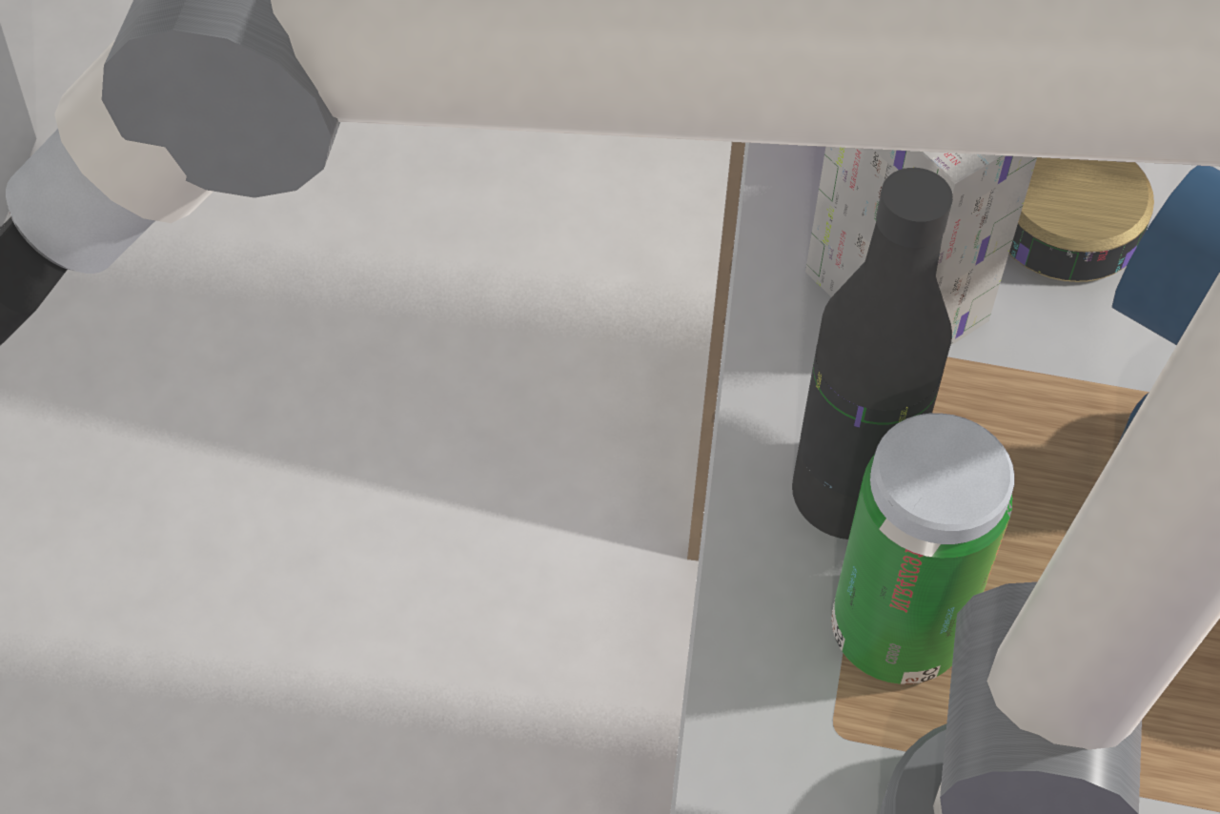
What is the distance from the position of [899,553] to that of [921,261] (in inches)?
4.99

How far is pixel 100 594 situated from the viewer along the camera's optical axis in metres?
1.988

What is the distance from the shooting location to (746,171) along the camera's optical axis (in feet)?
3.767

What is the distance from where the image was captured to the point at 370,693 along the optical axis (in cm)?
193.2

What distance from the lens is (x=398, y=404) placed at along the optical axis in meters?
2.127

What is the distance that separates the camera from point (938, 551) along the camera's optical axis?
2.811 feet

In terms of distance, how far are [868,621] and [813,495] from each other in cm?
9.1

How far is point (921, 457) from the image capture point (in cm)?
86.3

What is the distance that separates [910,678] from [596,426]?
3.879 feet

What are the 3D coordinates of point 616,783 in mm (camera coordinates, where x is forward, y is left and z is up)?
(1884, -6, -356)

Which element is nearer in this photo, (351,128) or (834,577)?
(834,577)

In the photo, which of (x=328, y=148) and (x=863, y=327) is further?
(x=863, y=327)

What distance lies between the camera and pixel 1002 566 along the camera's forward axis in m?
1.001

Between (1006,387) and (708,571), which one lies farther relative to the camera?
(1006,387)

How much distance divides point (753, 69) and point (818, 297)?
1.790 ft

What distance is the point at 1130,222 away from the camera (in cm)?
108.6

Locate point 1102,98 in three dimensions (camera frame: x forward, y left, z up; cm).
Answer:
(51.2, -12.7, 7.9)
